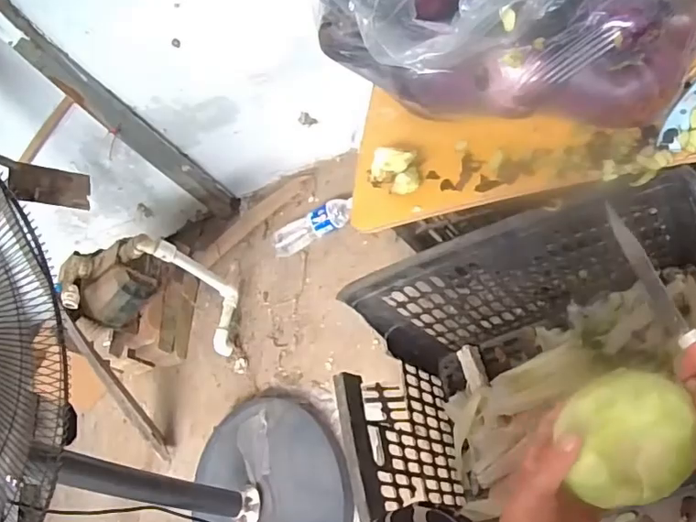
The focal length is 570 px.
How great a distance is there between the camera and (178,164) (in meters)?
1.32

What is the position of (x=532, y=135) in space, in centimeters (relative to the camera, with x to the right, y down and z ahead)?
(22.5, -16.6, 69.1)

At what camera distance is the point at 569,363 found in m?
0.75

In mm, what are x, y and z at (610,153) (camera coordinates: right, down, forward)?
(289, -133, 595)

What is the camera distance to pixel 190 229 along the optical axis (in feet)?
5.08

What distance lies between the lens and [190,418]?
125.2 centimetres

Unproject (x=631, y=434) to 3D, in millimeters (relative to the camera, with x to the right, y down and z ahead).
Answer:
(179, 111, 314)

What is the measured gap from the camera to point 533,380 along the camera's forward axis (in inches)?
30.18

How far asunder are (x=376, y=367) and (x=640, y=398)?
71.5 centimetres

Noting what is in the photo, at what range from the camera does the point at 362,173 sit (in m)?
0.81

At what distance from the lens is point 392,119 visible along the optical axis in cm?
84.7

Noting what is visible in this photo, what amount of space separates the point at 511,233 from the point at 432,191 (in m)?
0.13

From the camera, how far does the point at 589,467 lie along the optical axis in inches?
12.52

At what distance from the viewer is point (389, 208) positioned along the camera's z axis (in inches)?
30.11
